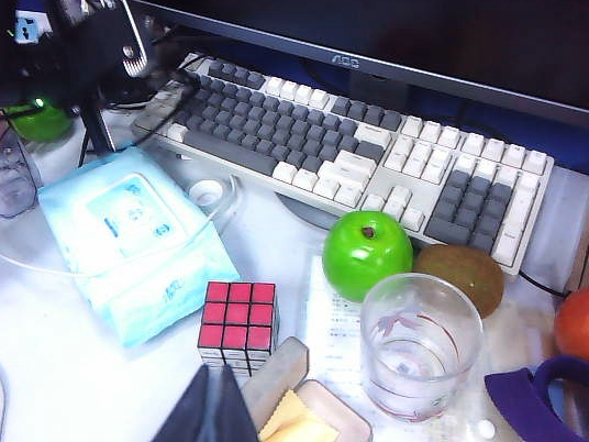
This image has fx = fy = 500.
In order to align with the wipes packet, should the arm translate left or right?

Left, as far as I can tell.

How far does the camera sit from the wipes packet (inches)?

It's about 19.2 inches away.

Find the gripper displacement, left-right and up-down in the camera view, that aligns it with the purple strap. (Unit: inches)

Just 7.1 inches to the right and 8.6 inches down.

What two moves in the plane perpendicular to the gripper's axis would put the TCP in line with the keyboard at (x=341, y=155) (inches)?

Aligning the claw with the keyboard at (x=341, y=155) in gripper coordinates takes 3.3 inches to the right and 6.8 inches down.

